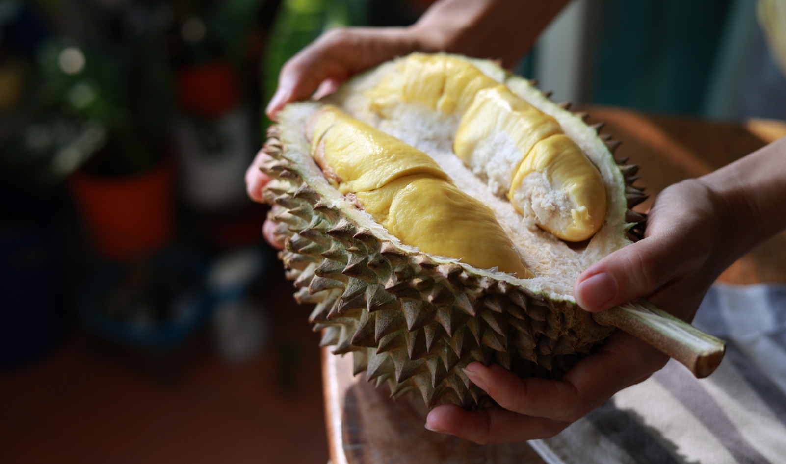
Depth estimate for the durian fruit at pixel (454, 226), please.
~36.5 centimeters
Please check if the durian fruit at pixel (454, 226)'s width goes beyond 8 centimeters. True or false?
true
